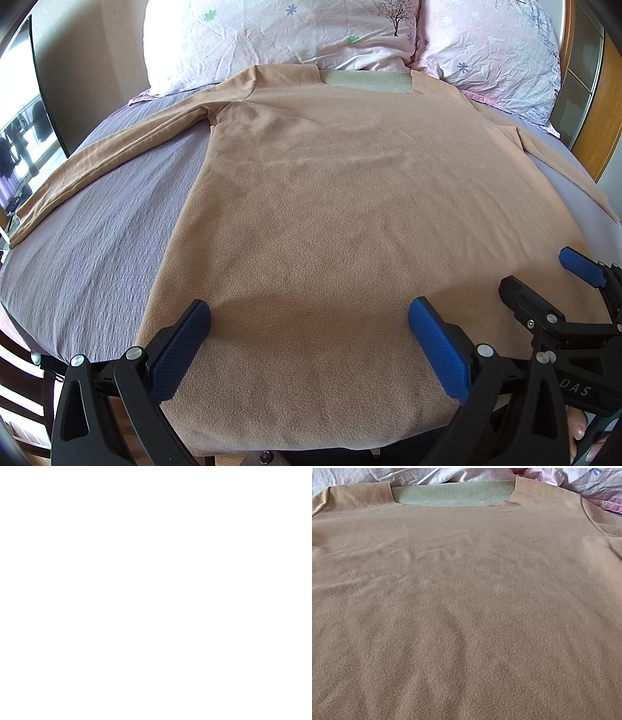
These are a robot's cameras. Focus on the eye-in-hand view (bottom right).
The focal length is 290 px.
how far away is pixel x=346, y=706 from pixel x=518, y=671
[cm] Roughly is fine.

10 centimetres

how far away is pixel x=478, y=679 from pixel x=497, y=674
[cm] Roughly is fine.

1 centimetre

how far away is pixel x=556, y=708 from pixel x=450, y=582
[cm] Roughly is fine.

14 centimetres

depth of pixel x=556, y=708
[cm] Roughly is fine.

14 centimetres

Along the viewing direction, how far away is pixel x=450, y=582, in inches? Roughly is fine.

9 inches

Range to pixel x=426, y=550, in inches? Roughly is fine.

12 inches

